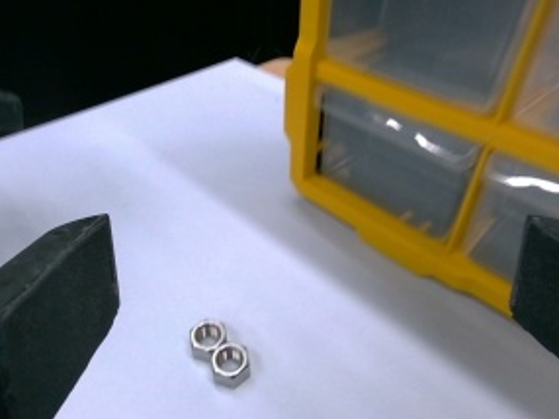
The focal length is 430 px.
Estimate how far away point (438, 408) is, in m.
0.224
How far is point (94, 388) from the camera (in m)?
0.234
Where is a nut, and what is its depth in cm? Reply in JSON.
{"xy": [231, 359], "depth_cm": 24.6}
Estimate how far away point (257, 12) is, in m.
1.573
